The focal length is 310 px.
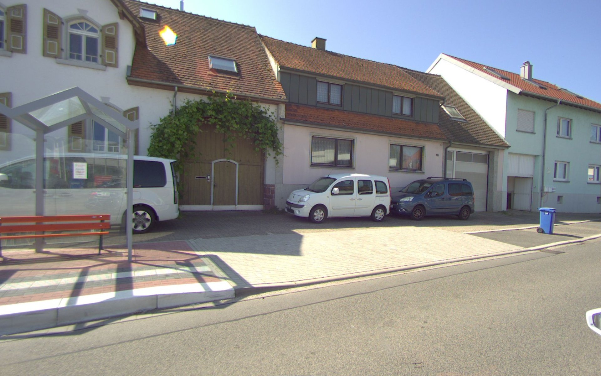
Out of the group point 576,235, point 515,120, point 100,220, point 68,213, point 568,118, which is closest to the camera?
point 100,220

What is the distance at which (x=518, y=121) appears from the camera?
63.8 ft

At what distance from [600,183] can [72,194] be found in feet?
107

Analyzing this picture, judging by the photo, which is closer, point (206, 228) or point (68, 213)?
point (68, 213)

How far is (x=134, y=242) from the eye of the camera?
676 centimetres

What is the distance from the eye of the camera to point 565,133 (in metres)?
21.7

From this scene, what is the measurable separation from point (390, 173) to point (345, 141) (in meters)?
2.83

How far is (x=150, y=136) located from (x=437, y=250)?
9908 mm

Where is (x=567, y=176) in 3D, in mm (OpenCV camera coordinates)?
(18744, -927, 21794)

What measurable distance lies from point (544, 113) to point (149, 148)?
23659 mm

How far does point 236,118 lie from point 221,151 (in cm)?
148

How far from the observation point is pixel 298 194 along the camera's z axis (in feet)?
36.8

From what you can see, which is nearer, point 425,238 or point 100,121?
point 100,121

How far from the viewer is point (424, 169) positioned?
16409 millimetres

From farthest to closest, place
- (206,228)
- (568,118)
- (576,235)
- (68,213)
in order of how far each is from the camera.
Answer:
(568,118) > (576,235) > (206,228) > (68,213)

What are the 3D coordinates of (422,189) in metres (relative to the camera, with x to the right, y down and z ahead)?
(5.24, -0.05, 13.53)

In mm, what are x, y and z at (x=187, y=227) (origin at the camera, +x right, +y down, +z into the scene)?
(-3333, 1020, 8905)

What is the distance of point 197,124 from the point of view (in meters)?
11.9

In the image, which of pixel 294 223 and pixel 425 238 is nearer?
pixel 425 238

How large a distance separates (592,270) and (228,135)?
35.7ft

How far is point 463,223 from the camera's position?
12.3 metres

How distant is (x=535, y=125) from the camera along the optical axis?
65.8 feet

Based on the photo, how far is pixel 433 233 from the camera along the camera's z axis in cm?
965
